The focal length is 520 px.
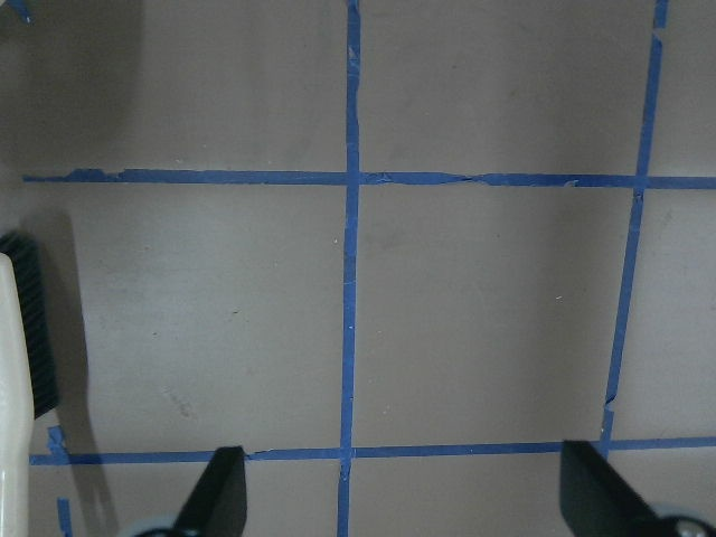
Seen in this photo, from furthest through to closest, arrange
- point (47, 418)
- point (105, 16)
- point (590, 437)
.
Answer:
point (590, 437), point (47, 418), point (105, 16)

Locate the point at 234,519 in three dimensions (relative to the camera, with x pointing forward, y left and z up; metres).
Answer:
(0.133, 0.032, -0.064)

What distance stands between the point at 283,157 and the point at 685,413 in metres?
0.424

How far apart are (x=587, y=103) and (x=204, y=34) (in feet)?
0.976

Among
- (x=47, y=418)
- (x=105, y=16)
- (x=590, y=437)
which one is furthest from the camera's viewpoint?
(x=590, y=437)

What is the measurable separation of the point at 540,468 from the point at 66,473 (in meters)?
0.417

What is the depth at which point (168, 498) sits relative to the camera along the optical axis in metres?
0.454

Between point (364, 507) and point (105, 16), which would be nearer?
point (105, 16)

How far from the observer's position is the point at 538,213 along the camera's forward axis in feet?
1.395

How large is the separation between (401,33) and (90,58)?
0.229 meters

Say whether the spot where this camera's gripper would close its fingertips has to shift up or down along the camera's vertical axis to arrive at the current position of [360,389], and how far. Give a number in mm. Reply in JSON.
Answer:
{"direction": "down", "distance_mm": 46}

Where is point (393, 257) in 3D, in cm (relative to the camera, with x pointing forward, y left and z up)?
(42.4, -2.7, 0.9)

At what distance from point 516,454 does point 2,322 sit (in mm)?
425

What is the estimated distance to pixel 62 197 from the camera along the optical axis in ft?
1.300

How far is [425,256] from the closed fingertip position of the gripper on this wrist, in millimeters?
277

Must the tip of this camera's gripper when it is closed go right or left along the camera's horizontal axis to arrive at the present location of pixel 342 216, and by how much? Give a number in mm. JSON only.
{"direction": "left", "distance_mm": 26}

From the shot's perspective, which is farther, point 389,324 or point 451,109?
point 389,324

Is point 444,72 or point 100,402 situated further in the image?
point 100,402

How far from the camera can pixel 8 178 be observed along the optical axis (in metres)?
0.391

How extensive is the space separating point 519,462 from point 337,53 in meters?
0.383

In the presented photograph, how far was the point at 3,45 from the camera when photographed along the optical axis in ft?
1.220

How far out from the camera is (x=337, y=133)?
401mm

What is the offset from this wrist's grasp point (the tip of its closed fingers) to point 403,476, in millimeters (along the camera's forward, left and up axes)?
(306, -27, -128)

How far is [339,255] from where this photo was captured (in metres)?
0.421

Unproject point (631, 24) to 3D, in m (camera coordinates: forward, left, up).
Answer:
(0.399, -0.209, 0.188)

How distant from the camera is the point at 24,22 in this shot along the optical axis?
36.9 cm

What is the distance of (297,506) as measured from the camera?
0.465 meters
